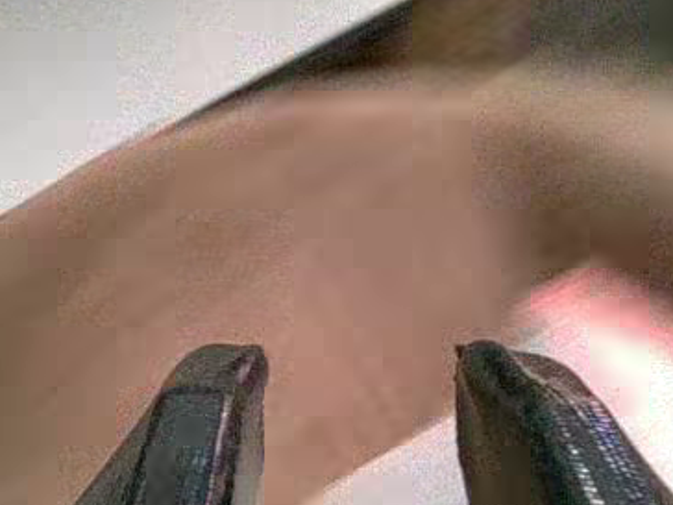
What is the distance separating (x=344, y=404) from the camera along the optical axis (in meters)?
0.48

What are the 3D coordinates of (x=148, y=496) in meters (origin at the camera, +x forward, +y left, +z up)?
(0.063, 0.016, -0.021)

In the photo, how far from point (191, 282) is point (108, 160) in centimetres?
9.7

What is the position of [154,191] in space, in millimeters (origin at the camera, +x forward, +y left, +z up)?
(452, 109, 36)

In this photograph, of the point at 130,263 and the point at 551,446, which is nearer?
the point at 551,446

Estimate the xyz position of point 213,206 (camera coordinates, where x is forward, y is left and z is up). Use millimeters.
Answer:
(463, 75, 28)

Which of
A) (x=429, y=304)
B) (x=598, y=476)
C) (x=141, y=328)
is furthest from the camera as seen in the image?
(x=429, y=304)

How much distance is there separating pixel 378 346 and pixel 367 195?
104mm

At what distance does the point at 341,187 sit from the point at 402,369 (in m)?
0.13

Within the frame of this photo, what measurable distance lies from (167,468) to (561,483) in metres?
0.04

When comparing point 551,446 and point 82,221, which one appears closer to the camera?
point 551,446

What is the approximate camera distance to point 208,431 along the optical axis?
0.07 meters

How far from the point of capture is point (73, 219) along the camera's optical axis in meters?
0.42

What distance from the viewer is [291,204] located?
49.1 cm

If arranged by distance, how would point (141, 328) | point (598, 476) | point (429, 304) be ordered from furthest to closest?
point (429, 304) → point (141, 328) → point (598, 476)

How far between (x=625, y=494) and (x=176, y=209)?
0.41 metres

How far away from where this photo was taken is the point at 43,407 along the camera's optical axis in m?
0.35

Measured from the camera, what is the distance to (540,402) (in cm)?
7.7

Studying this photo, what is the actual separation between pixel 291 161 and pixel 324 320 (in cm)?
10.9

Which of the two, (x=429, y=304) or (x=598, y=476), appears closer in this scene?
(x=598, y=476)

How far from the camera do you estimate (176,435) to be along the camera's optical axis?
0.230 feet

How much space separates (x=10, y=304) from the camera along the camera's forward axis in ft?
1.23

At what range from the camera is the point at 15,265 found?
1.287 ft
